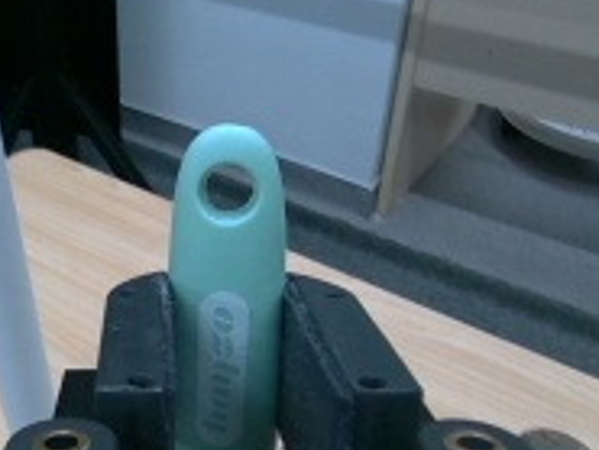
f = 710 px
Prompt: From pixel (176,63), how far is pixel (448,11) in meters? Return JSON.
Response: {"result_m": 0.68}

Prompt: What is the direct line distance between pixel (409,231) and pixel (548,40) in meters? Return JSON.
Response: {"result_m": 0.49}

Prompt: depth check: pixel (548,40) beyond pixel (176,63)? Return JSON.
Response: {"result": false}

